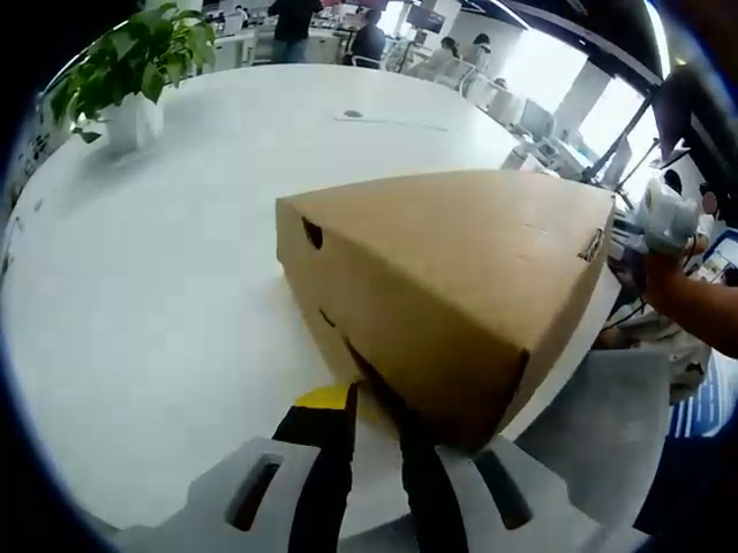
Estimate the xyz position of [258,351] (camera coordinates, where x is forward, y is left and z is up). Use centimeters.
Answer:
(17.3, 9.6, -6.3)

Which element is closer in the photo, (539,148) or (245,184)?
(245,184)

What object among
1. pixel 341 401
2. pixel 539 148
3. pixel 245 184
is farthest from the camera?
pixel 539 148

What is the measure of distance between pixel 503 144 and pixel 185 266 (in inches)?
32.70

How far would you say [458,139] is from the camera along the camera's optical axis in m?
0.500

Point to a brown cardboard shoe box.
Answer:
[450, 277]

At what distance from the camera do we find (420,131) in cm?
46.0

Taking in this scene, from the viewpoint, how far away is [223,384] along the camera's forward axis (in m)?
0.150

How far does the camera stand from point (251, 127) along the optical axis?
331 mm

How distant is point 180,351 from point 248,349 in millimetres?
67

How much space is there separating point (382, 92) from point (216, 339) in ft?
2.404

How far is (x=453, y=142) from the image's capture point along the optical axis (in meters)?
0.482

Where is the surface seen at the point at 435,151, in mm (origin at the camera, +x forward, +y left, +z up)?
(424, -113, 240)

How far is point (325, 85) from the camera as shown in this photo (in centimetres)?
51.4

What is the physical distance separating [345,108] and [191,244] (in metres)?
0.428

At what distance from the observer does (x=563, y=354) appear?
0.255 m

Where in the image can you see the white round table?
[150,265]

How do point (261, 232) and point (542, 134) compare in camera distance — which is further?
point (542, 134)

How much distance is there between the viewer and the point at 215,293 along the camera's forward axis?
0.607 ft
